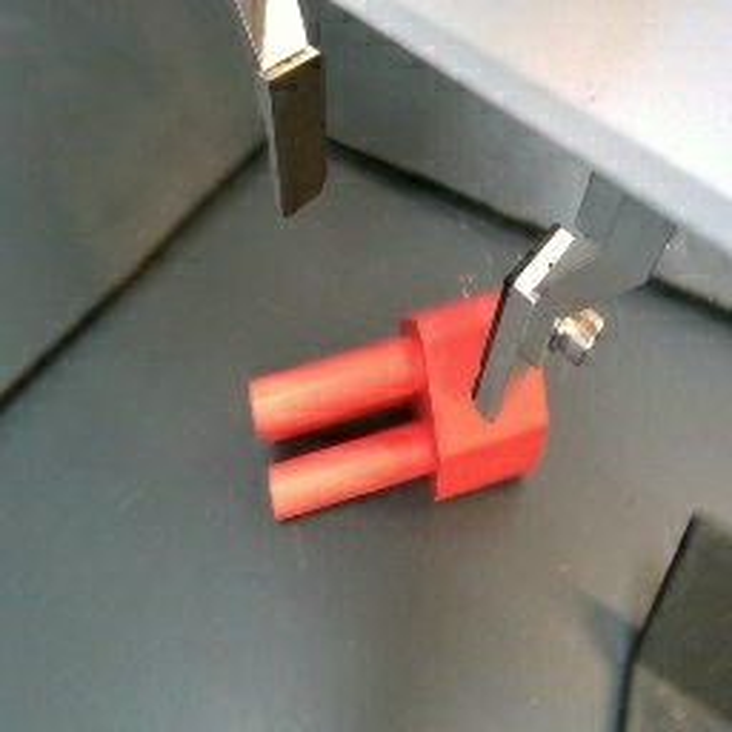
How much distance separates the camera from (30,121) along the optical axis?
7.95 inches

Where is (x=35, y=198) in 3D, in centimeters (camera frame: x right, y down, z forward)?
(-14.6, -5.8, 20.2)

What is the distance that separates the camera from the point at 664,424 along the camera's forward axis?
194 millimetres

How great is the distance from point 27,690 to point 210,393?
99mm

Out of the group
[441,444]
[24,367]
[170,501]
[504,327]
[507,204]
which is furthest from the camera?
[507,204]

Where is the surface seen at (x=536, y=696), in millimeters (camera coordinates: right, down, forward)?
(58, 79, 143)

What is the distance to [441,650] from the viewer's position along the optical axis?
0.150 metres

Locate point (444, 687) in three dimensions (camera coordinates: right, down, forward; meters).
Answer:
(0.028, 0.078, 0.144)

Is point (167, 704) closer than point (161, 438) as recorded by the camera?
Yes

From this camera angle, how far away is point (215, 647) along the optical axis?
15.0 centimetres

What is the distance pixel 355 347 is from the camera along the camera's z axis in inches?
8.44

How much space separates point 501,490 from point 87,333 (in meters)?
0.200

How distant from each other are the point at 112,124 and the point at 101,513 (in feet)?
0.483

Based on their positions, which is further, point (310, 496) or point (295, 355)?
point (295, 355)

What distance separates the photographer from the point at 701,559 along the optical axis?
0.133 metres

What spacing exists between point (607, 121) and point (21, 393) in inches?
9.22

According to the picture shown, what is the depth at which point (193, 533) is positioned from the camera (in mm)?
169

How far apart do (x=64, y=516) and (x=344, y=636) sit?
11.4 cm

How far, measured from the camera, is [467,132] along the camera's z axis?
257 millimetres

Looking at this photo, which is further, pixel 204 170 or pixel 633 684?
pixel 204 170

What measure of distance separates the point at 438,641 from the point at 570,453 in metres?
0.083

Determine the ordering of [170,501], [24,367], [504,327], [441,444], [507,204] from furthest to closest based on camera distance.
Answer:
1. [507,204]
2. [24,367]
3. [170,501]
4. [441,444]
5. [504,327]

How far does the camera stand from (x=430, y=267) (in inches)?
9.54
